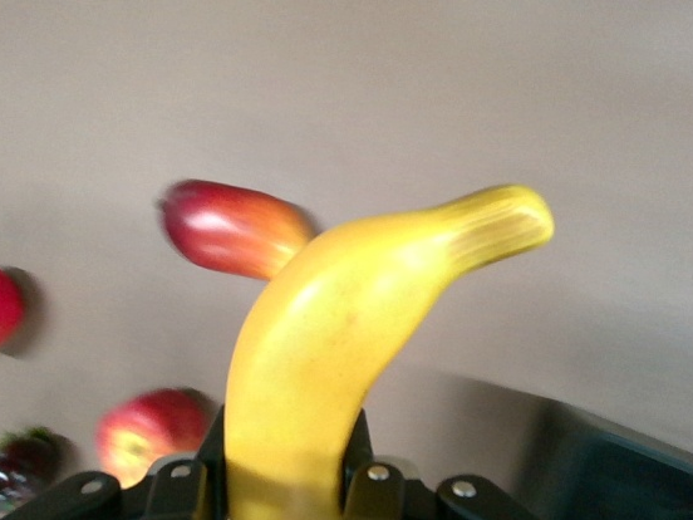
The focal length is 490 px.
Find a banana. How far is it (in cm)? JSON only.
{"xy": [344, 305], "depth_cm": 11.6}
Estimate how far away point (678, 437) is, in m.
0.313
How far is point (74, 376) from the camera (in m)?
0.423
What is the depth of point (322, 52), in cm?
37.1
